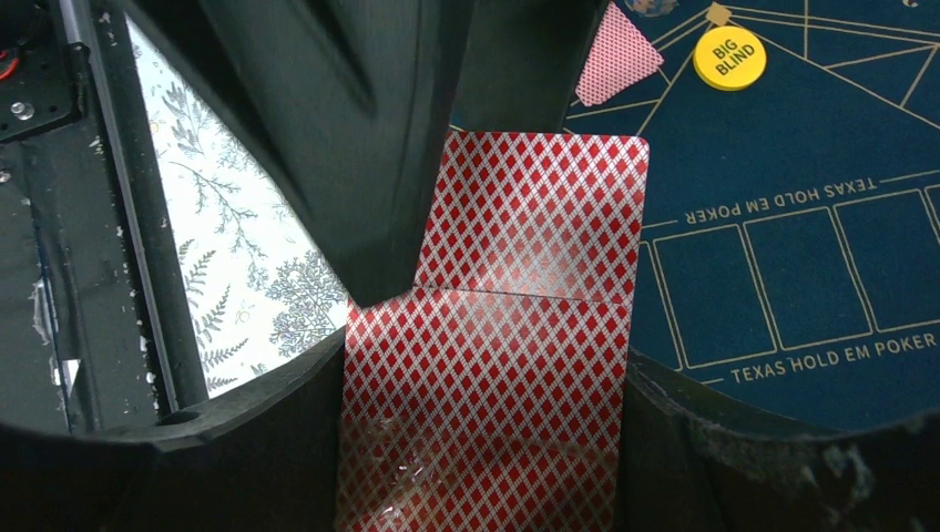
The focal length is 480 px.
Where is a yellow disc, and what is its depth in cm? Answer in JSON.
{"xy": [729, 55], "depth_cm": 34.9}
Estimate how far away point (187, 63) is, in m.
0.074
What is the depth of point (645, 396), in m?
0.086
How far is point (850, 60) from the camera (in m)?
0.347
